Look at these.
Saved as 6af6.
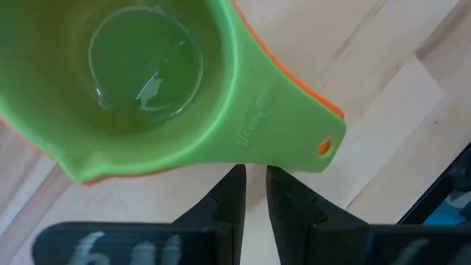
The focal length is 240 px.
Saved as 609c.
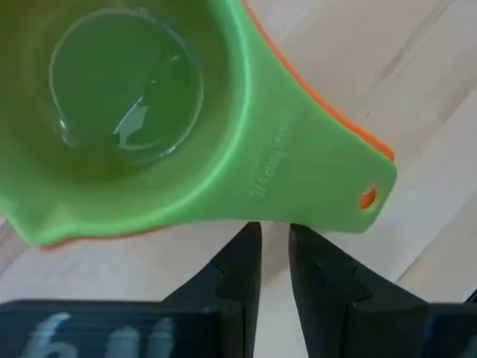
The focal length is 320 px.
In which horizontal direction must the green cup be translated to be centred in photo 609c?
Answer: right
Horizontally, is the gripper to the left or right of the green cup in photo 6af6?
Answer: right
